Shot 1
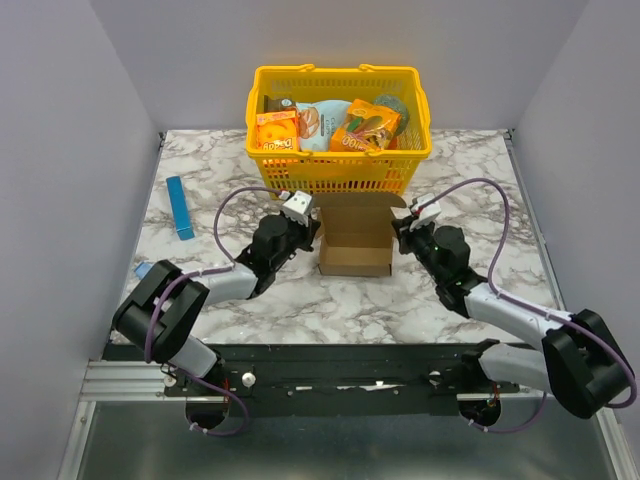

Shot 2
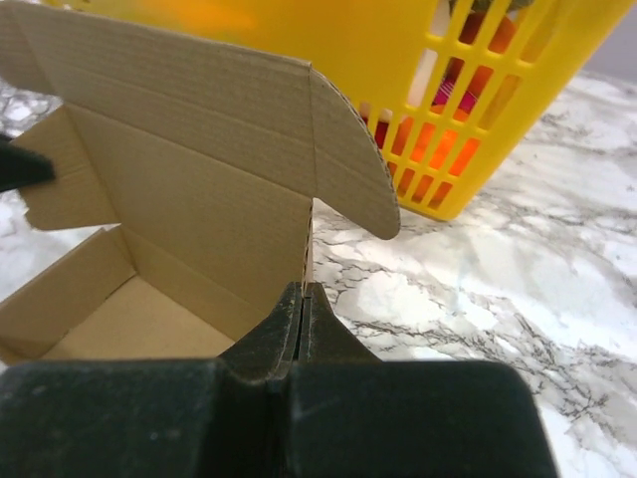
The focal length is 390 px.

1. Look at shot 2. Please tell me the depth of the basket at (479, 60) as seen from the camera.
0.195 metres
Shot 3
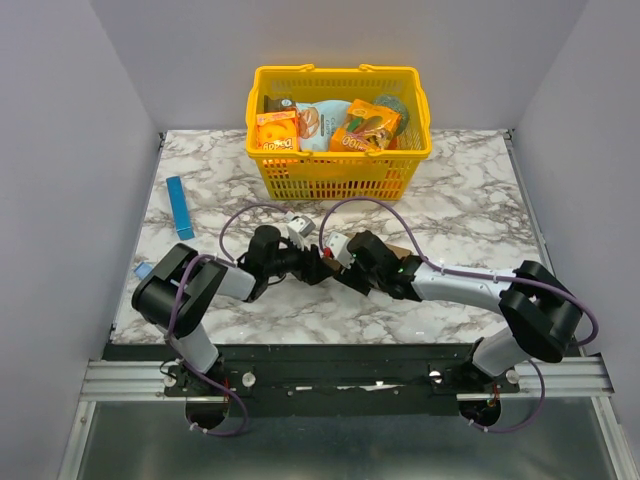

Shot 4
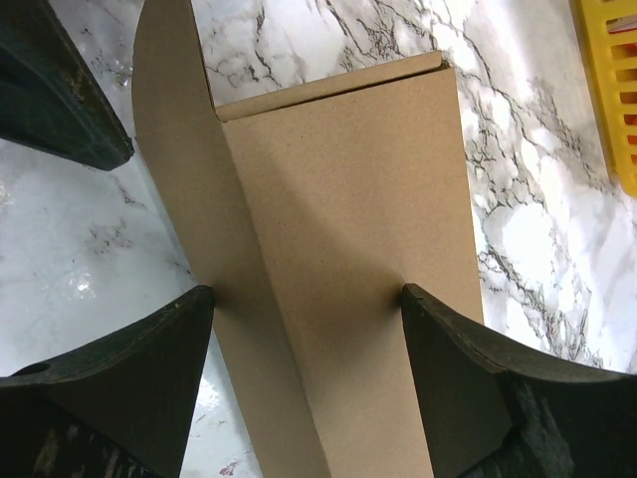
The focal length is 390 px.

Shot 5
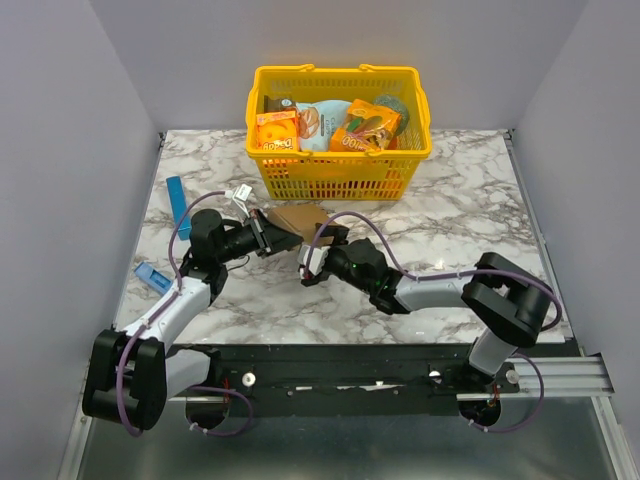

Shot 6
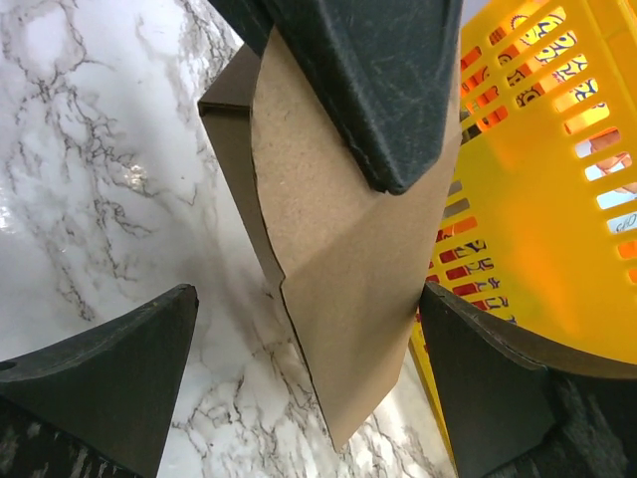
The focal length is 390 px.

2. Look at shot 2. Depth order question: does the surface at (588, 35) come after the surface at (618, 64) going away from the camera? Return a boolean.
false
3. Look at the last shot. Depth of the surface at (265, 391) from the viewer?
0.257 metres
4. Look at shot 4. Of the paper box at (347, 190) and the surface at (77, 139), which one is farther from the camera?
the paper box at (347, 190)
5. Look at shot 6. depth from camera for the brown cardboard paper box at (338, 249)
0.075 metres
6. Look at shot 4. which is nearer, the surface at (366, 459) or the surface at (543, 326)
the surface at (366, 459)
